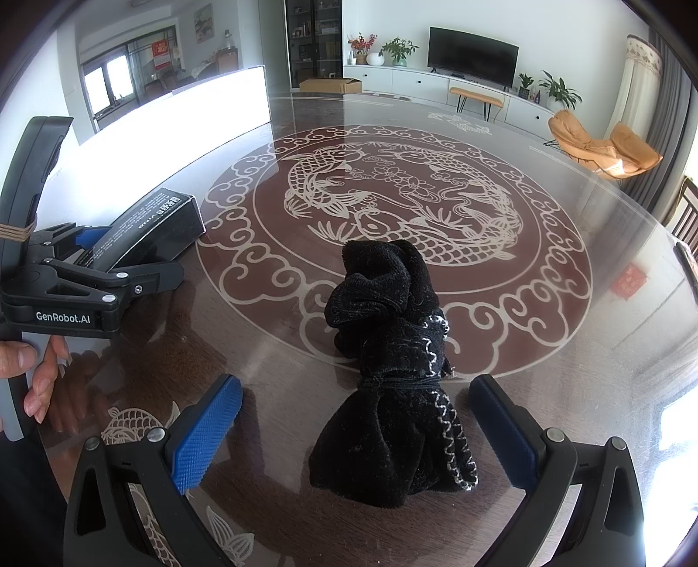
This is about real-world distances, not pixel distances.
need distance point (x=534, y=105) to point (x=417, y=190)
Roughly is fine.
It's about 266 cm.
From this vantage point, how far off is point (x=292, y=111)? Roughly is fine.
39 cm.
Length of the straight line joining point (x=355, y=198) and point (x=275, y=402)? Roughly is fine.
Around 16 cm, point to point.
